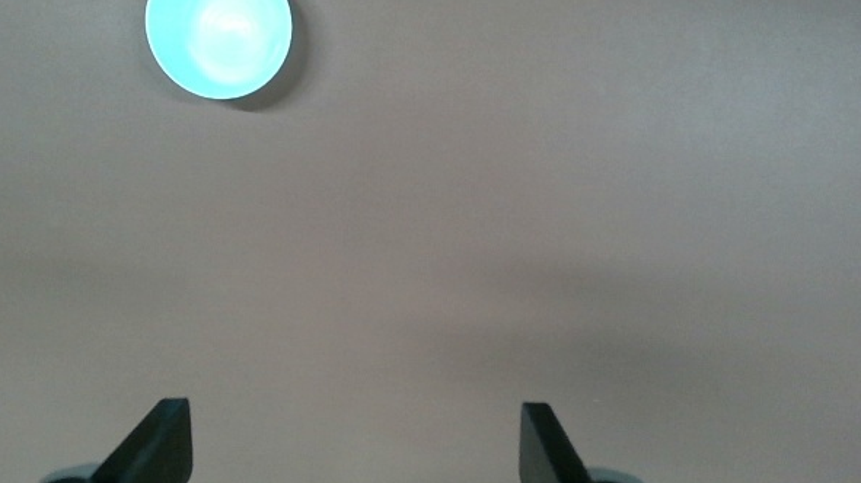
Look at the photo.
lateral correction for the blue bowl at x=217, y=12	Left.
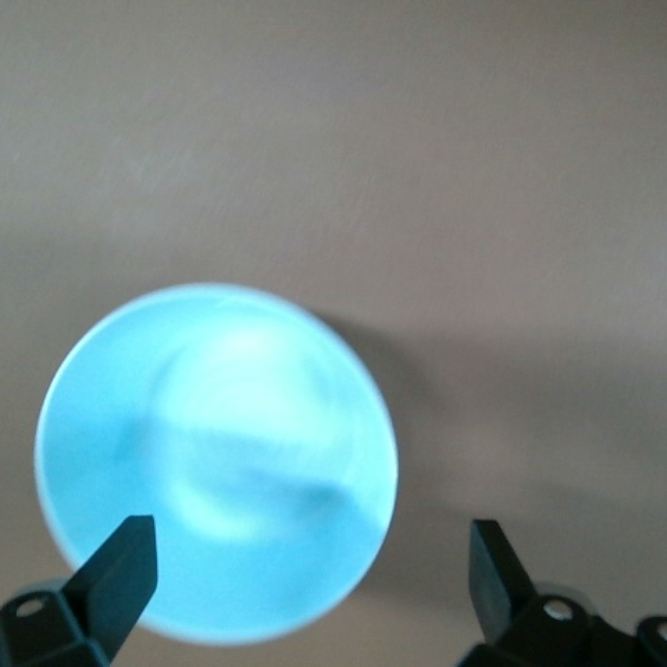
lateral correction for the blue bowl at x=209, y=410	Left.
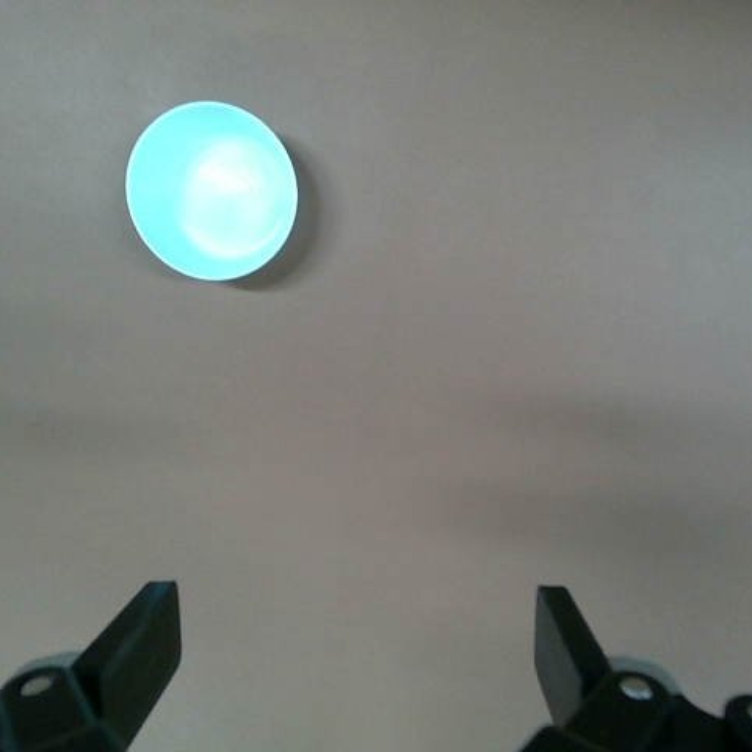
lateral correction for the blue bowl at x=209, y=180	Left.
